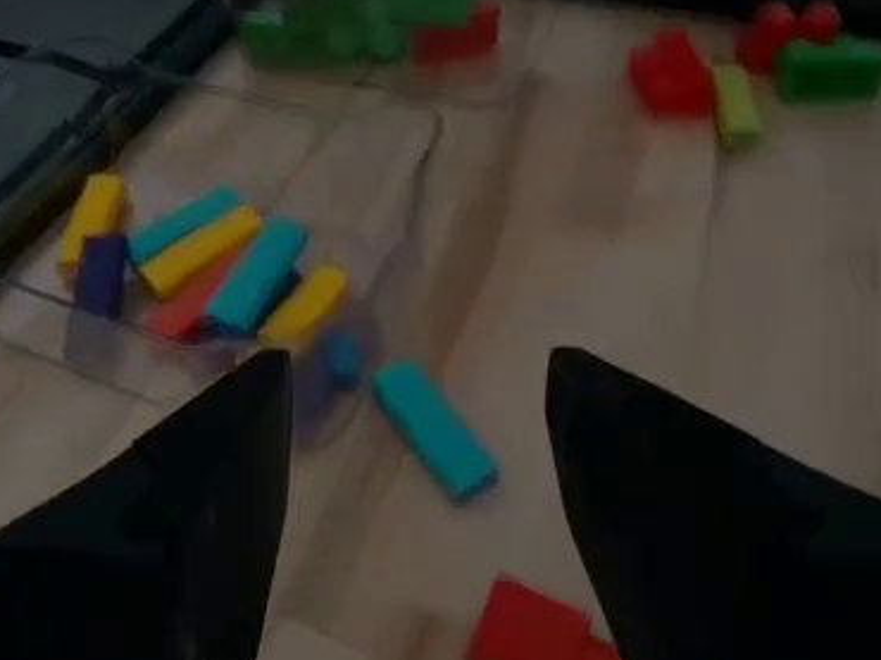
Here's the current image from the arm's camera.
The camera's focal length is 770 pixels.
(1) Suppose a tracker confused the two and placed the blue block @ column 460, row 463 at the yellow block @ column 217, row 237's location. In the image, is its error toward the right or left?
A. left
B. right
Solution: A
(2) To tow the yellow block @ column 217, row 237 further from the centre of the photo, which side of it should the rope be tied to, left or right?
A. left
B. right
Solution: A
